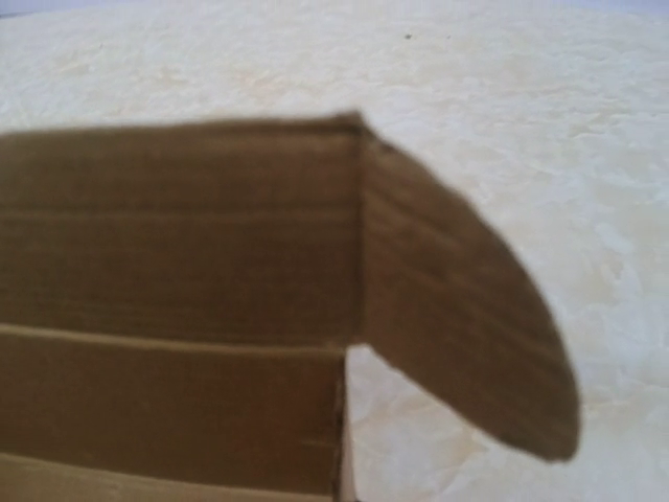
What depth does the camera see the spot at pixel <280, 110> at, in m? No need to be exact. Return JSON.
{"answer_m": 0.39}

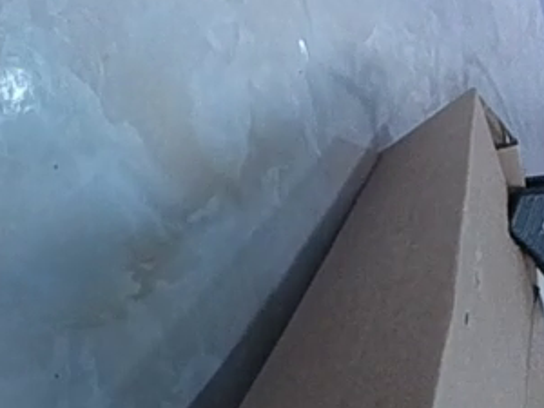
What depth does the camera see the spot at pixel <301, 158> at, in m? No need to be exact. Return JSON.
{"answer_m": 0.20}

